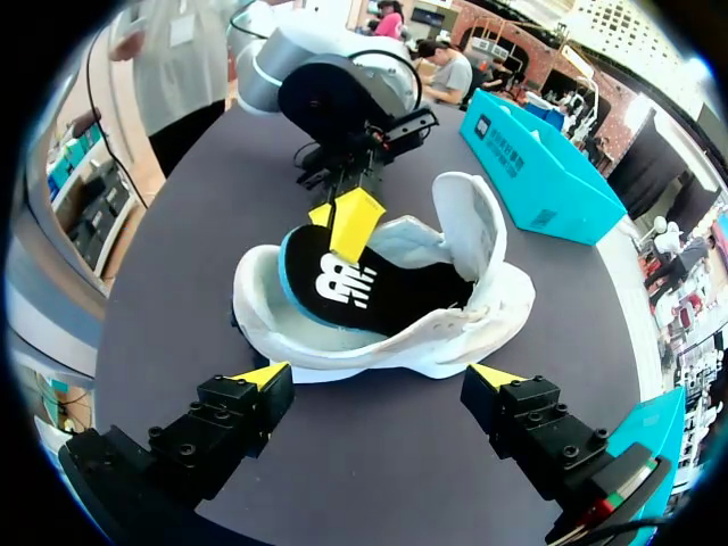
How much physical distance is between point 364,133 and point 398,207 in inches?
7.09

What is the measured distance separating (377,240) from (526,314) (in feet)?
0.561

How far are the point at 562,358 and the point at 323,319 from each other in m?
0.328

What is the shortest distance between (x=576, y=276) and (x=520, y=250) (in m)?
0.152

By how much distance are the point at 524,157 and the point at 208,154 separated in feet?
1.928

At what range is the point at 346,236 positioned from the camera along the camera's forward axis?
0.132 meters

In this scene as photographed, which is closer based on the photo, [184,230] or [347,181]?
[347,181]

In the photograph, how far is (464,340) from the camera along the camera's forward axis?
7.30 inches

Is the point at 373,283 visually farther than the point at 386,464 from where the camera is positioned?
No

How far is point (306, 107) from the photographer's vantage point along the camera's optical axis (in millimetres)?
143

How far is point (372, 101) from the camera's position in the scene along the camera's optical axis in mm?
142

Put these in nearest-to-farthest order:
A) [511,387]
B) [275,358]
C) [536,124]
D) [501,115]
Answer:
[511,387], [275,358], [501,115], [536,124]

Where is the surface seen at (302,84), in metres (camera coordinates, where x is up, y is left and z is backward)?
(0.142, 0.057, -0.124)

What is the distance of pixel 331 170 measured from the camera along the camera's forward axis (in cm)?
17.9

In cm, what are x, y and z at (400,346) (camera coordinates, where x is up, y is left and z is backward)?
(-3.9, -1.2, -13.5)

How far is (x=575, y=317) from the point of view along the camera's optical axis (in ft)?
0.960

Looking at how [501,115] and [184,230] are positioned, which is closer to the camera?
[184,230]

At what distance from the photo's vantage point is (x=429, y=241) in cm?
16.7

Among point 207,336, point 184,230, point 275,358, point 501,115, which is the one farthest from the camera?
point 501,115

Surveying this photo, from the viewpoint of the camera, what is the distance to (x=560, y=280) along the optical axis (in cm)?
32.5

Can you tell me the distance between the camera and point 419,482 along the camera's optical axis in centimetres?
16.2

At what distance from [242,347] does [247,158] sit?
326 mm

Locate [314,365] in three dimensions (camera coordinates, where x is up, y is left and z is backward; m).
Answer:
(-0.052, 0.040, -0.135)
